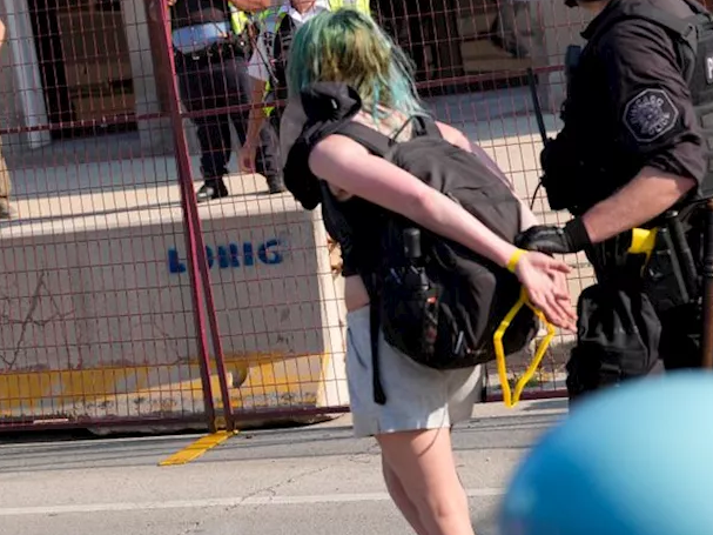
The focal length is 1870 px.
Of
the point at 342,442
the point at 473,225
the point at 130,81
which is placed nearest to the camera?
the point at 473,225

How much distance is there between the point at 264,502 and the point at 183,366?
4.86 ft

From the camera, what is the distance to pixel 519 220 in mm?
4398

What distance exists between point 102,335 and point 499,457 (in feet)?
6.84

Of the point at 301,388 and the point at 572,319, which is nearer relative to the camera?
the point at 572,319

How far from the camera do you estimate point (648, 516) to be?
5.47 feet

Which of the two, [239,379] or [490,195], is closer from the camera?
[490,195]

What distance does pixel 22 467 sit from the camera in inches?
317

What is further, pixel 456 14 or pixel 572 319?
pixel 456 14

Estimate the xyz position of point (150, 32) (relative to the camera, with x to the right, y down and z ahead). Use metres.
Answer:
(-0.89, -1.02, 8.07)

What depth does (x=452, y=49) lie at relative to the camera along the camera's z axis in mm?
8913

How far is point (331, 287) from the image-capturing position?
8006 millimetres

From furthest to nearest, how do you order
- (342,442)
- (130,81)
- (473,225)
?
(130,81) > (342,442) > (473,225)

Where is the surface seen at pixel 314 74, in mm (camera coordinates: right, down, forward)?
(-101, -461, 4478)

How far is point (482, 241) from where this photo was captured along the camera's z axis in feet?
13.8

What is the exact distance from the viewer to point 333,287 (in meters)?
8.02

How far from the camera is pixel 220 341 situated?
26.5 ft

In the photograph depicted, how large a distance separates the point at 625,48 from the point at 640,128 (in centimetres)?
18

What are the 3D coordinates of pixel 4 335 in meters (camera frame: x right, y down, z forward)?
(-1.60, 0.31, 8.45)

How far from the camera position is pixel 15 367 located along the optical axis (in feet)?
27.8

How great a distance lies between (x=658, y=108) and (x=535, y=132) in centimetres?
499

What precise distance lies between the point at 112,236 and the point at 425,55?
5.37 feet

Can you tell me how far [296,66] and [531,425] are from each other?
3389 millimetres
